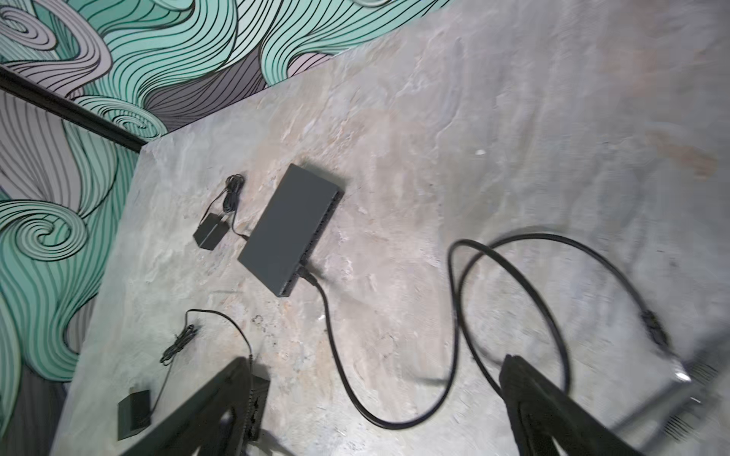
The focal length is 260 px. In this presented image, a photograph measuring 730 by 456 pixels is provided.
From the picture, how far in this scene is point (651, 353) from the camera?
0.205m

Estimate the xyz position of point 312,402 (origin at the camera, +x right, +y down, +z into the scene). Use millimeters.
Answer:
(-74, 198, 303)

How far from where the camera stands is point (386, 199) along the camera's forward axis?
1.120ft

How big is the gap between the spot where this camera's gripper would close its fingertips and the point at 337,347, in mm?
238

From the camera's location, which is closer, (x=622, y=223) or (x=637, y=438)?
(x=637, y=438)

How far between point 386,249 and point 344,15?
0.388 m

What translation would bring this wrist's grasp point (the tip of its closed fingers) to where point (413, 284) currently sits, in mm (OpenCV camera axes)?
(45, 15, 201)

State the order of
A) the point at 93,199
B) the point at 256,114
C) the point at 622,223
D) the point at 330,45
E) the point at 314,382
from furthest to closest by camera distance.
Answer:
the point at 93,199 → the point at 256,114 → the point at 330,45 → the point at 314,382 → the point at 622,223

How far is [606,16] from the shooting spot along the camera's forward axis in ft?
0.969

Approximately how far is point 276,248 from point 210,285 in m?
0.167

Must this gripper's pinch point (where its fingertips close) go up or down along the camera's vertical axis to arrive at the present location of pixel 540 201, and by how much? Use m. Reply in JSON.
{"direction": "up", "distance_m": 0.072}

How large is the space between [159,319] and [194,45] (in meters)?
0.474

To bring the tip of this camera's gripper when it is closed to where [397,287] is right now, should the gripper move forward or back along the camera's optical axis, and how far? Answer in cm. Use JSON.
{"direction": "forward", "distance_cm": 20.8}

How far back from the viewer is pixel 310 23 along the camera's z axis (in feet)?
1.474

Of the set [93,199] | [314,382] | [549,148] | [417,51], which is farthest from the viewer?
[93,199]

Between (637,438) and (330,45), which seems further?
(330,45)

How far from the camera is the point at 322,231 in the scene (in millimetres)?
369

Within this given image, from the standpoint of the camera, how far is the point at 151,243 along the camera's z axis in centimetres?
53.4

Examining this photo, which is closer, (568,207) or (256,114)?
(568,207)

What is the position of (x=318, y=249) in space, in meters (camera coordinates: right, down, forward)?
(-0.080, 0.034, 0.363)

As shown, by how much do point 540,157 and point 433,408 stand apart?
270 mm

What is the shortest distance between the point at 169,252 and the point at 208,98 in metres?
0.332

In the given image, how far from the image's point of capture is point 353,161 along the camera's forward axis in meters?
0.382

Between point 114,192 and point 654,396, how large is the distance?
40.09 inches

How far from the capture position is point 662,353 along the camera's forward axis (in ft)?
0.665

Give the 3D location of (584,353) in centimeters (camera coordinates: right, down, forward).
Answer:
(18.0, 10.5, 22.1)

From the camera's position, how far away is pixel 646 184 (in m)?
0.237
